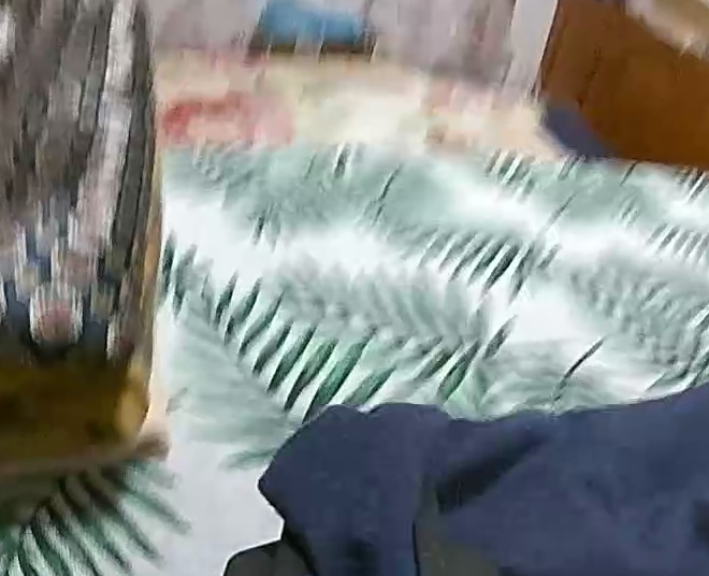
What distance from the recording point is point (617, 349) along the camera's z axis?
1.029ft

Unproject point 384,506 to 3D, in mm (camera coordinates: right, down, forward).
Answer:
(5, 35, 102)

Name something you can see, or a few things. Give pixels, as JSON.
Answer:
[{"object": "dark blue cloth", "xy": [681, 474]}]

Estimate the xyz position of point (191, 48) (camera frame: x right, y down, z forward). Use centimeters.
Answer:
(-50.4, -74.8, 193.3)

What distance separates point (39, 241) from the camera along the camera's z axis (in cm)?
18.5

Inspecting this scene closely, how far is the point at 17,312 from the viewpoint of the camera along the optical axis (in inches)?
6.54

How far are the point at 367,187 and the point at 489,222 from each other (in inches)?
3.00

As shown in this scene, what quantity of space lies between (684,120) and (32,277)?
1.823m

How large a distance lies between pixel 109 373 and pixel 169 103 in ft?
3.428

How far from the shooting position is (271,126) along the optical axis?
112.4 cm

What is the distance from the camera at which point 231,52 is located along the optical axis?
197.1 cm

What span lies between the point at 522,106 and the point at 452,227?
1.237 metres

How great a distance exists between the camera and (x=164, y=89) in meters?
1.186

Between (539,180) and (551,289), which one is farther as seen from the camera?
(539,180)

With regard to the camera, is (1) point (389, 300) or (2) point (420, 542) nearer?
(2) point (420, 542)

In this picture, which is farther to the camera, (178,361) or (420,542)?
(178,361)

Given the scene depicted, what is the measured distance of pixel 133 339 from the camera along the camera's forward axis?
19.8 cm

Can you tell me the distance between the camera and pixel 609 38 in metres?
1.912
